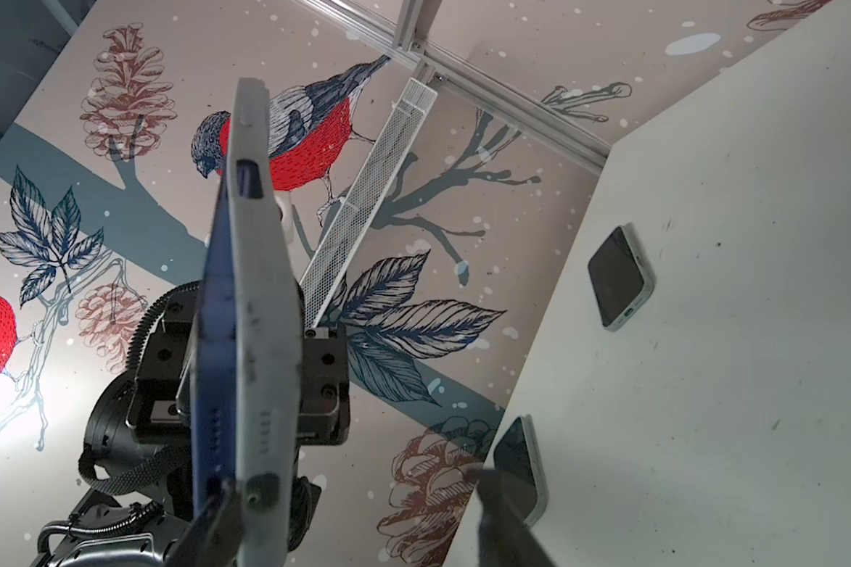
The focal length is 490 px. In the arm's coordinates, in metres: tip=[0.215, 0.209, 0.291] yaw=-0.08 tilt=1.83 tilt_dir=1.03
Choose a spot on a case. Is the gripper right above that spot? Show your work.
Case: pixel (262, 298)
Where the gripper would land: (351, 515)
Error right in the picture ~ 0.025 m (measured in the arm's xy plane; from this camera angle, the point appears left of the landing spot)
Error up in the picture ~ -0.005 m (measured in the arm's xy plane; from this camera angle, the point appears above the landing spot)
Picture right, in the arm's axes = (cos(yaw), sin(yaw)) = (cos(-0.08), sin(-0.08)) = (0.997, -0.080)
Picture up, in the arm's axes = (-sin(yaw), cos(yaw)) = (0.080, 0.997)
Move = error right * picture right + error up * picture up = 0.025 * (0.997, -0.080) + (-0.005) * (0.080, 0.997) = (0.025, -0.007) m
Target = tip + move = (0.215, 0.209) + (0.025, -0.007) = (0.240, 0.202) m
Length of the move = sqrt(0.025**2 + (-0.007)**2) = 0.026 m
Lined up (within 0.02 m)? 0.026 >= 0.02, so no
